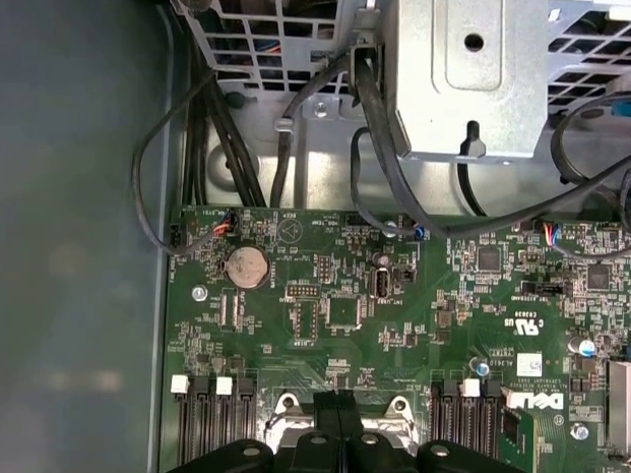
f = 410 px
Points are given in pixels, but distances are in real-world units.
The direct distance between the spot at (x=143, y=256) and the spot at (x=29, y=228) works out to 7.6 cm.
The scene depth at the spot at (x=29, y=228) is 10.2 cm.
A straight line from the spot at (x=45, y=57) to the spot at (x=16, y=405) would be 9.0 cm long.
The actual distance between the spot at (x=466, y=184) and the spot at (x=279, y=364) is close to 13.3 cm.
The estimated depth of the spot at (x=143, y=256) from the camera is 17.7 cm.
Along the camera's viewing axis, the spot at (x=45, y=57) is 10.6 cm out.
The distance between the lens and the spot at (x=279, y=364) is 20.0 cm.
